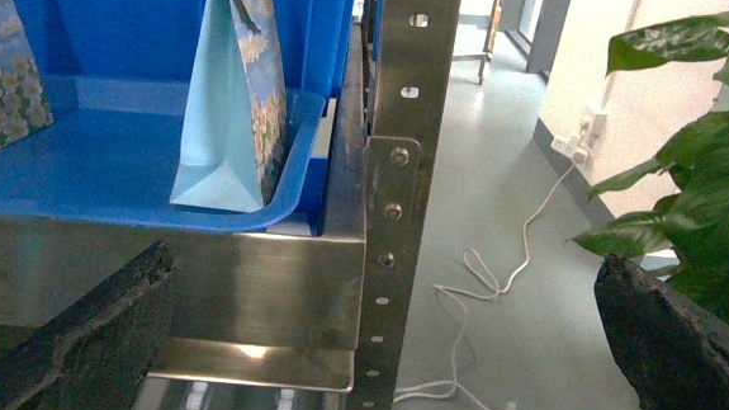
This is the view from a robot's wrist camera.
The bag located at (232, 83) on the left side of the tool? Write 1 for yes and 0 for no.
1

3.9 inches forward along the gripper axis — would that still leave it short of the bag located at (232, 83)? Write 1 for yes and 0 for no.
1

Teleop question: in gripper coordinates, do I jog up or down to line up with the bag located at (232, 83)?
down

